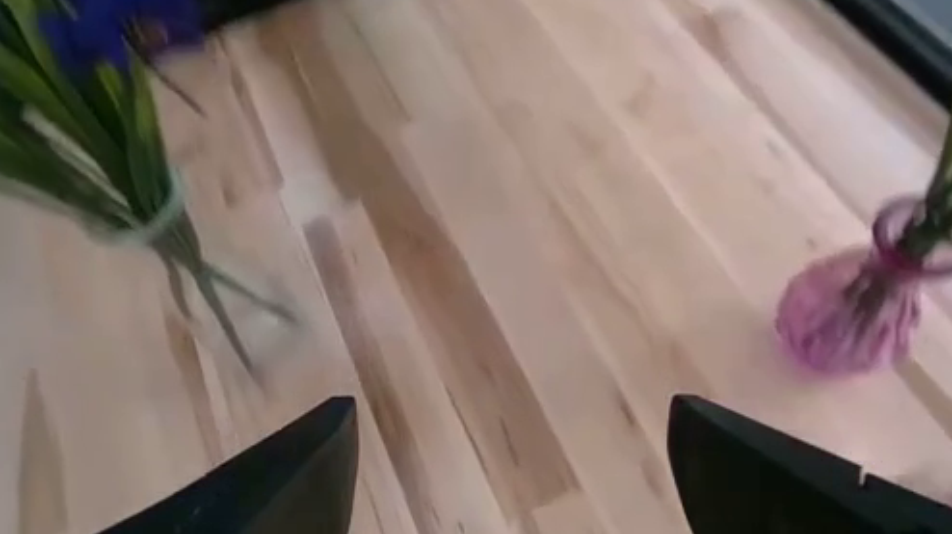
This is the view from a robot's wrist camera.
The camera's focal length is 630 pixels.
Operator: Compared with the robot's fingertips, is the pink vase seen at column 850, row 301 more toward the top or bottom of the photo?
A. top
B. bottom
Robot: A.
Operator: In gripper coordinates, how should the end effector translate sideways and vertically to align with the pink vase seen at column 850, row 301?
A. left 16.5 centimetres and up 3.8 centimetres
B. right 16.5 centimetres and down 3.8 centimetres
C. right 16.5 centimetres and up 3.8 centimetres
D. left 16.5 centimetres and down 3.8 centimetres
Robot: B.
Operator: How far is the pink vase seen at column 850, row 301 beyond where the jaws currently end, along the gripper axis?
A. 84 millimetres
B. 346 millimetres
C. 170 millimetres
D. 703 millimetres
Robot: C.
